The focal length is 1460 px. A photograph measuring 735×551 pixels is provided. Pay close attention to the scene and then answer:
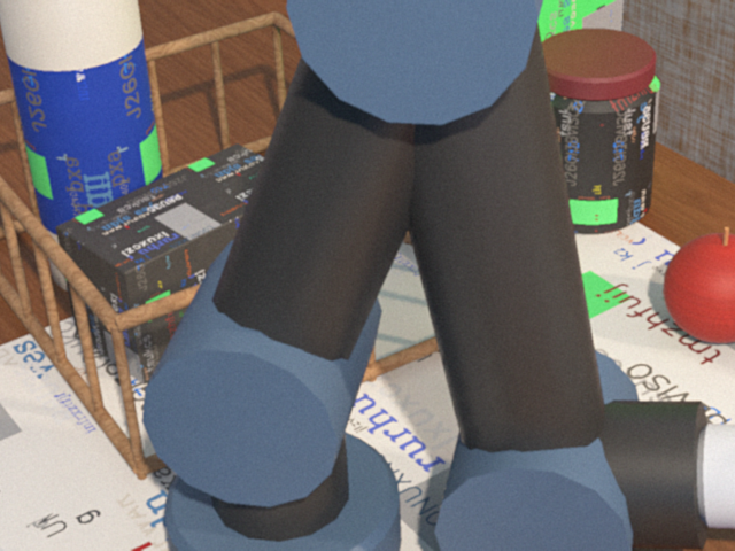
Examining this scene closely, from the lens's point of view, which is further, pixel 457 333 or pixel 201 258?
pixel 201 258

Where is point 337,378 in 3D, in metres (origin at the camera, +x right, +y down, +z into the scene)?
(-0.012, 0.042, 0.594)

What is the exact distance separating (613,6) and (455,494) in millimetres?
467

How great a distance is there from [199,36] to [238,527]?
39.6cm

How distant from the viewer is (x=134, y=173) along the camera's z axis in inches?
33.01

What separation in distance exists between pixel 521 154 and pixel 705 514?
0.19 metres

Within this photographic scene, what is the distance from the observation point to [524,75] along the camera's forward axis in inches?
20.21

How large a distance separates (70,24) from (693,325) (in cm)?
37.0

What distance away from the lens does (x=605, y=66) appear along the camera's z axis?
855 millimetres

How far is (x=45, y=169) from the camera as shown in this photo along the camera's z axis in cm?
83.1

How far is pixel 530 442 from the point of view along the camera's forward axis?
60.1 cm

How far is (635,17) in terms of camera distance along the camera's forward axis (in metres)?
1.33

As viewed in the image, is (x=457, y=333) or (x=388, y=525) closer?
(x=457, y=333)

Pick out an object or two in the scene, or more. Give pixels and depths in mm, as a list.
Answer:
- jar [604, 124]: 854 mm

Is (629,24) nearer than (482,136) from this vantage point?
No

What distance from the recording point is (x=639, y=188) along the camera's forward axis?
890 millimetres

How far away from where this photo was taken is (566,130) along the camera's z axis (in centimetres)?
86.2

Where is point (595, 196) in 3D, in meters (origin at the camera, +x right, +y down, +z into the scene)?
(0.138, -0.048, 0.882)
